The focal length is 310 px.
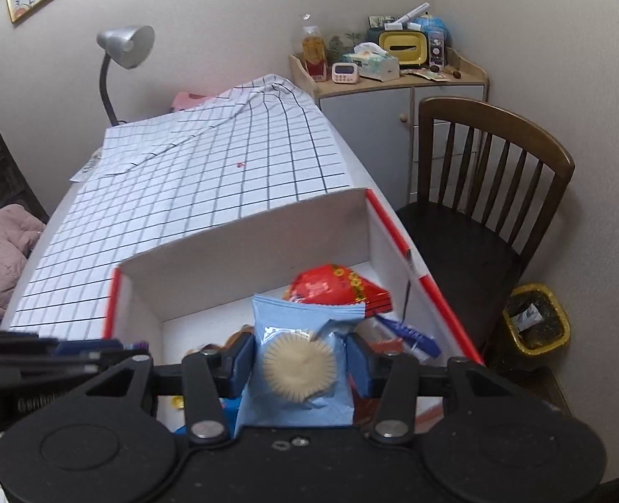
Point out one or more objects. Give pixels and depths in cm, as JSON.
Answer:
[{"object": "wooden chair", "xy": [492, 182], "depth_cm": 77.9}, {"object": "corner cabinet", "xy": [392, 86], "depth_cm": 79.8}, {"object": "grey desk lamp", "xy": [123, 52], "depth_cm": 59.3}, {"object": "box", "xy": [245, 254], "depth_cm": 32.6}, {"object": "yellow waste bin", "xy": [537, 321], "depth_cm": 78.1}, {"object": "light-blue biscuit packet", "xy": [302, 358], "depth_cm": 12.6}]

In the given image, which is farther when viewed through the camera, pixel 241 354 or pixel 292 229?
pixel 292 229

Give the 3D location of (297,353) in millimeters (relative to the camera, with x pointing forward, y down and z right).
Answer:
(127, 43, -5)

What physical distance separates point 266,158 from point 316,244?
13.11 inches

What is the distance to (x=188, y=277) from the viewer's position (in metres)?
0.324

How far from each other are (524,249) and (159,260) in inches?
33.49

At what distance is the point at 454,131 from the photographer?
0.749 metres

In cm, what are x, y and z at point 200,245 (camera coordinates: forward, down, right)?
(30.4, -0.7, -11.0)

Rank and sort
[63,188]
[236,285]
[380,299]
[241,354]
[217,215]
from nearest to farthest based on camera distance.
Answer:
[241,354] → [380,299] → [236,285] → [217,215] → [63,188]

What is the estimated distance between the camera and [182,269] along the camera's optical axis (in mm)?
315

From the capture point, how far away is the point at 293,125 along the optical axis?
27.71 inches

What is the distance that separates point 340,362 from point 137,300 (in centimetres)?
26.9

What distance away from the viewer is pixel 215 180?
0.582 metres

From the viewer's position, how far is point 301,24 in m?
0.830

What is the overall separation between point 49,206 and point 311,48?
1.318 metres

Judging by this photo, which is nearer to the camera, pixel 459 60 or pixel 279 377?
pixel 279 377

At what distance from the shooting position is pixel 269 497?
38mm

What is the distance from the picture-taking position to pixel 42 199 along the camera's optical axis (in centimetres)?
104.4
